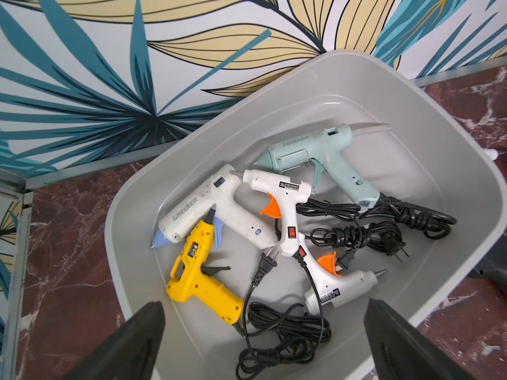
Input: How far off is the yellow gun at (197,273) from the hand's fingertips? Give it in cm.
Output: 23.1 cm from the fingertips.
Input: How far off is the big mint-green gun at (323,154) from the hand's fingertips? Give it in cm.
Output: 27.4 cm from the fingertips.
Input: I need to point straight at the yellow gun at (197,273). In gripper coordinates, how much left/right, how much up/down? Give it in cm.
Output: Go 9.3 cm to the left and 14.6 cm down.
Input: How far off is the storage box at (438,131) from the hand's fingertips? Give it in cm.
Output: 35.0 cm from the fingertips.
